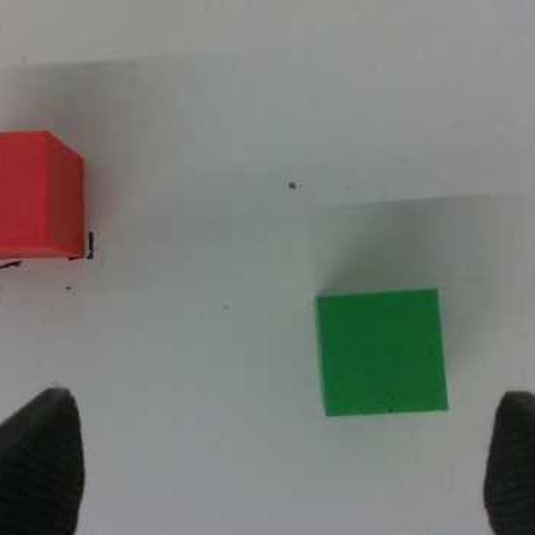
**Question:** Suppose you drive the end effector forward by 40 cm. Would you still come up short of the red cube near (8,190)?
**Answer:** No

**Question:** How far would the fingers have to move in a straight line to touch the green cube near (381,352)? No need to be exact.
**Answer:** 16 cm

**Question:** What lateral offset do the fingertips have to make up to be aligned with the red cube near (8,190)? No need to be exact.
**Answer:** Left by 10 cm

